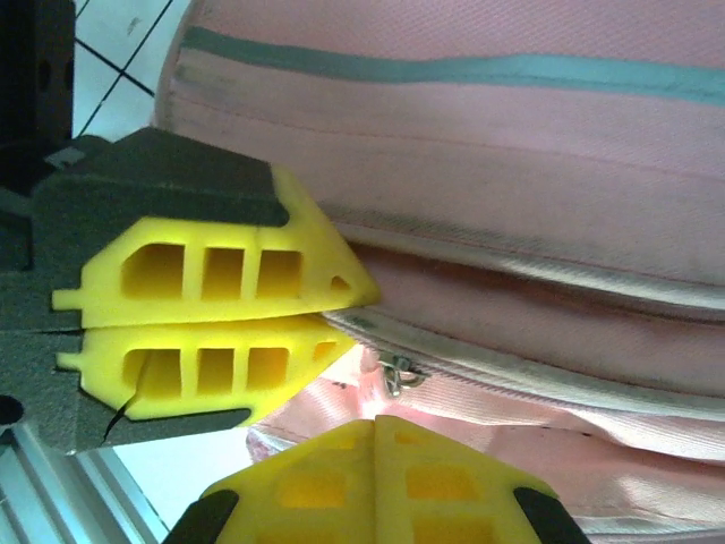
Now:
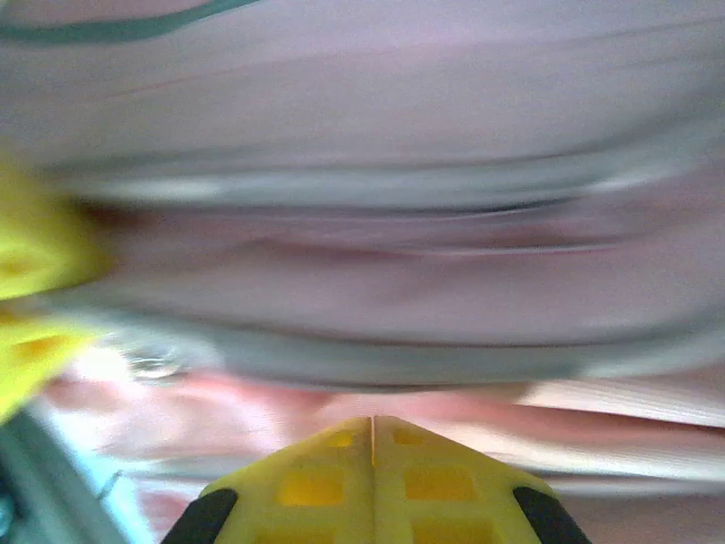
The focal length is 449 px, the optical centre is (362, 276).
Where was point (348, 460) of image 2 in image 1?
on the gripper
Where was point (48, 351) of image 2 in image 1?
moved
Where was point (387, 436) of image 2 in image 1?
on the gripper
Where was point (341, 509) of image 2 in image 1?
on the gripper
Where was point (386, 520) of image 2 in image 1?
on the gripper
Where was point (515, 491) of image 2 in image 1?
on the gripper
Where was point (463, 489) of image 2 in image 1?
on the gripper
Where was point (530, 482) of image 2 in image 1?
on the gripper
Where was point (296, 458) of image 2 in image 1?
on the gripper
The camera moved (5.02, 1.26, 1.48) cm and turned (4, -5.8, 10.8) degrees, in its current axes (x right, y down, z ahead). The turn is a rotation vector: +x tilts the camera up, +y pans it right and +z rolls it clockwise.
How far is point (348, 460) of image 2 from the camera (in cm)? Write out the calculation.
In image 1: it moves with the camera, so can't triangulate
Depth by eye ≈ 7.2 cm
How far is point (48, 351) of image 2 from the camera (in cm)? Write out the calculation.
In image 1: it moved, so can't triangulate
Depth by eye ≈ 8.8 cm
